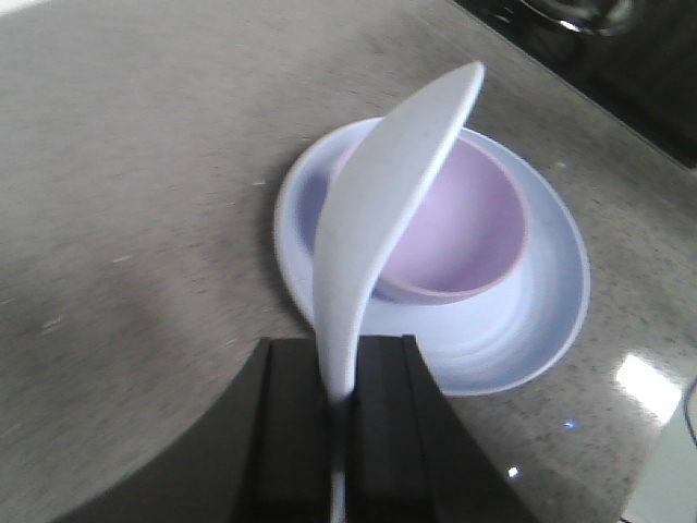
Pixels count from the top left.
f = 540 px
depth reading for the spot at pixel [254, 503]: 7.1 cm
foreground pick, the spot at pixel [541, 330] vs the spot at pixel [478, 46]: the spot at pixel [541, 330]
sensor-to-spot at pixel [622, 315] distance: 41.1 cm
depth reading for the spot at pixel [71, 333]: 33.0 cm
